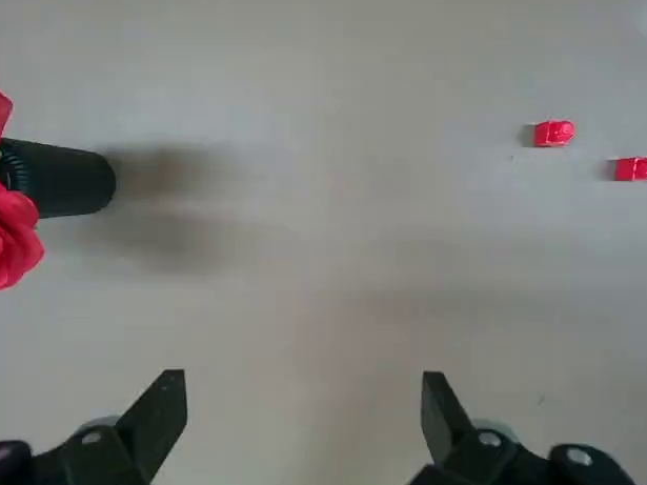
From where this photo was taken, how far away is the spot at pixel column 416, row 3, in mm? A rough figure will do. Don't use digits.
five hundred ninety-four millimetres
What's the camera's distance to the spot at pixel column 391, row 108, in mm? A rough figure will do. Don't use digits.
six hundred ten millimetres
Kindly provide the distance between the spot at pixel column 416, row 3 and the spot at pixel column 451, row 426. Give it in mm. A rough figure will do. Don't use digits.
six hundred thirty-eight millimetres
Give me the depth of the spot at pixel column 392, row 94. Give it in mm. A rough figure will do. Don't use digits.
six hundred eight millimetres
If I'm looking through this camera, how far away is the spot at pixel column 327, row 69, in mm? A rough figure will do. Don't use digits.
six hundred five millimetres
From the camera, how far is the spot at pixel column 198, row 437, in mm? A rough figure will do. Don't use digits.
six hundred seventy millimetres
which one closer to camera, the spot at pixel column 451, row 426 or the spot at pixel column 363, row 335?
the spot at pixel column 451, row 426
